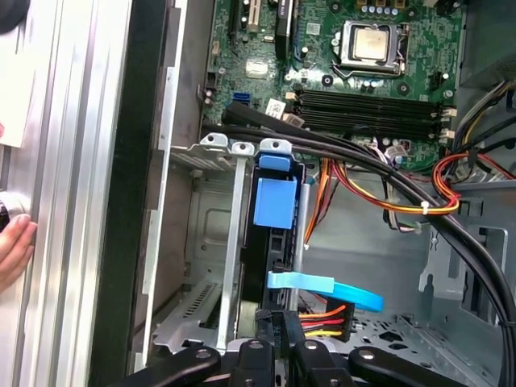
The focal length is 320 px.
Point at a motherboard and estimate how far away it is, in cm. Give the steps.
Pixel: (360, 70)
Opposite edges: (208, 63), (454, 88)
Apparent size = sqrt((454 - 208)^2 + (88 - 63)^2) = 247 px
True size ≈ 24.5 cm
Depth = focal length * true size / apparent size = 320 * 24.5 / 247 = 31.7 cm
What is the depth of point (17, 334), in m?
0.34
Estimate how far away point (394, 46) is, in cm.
30.9
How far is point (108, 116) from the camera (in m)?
0.34
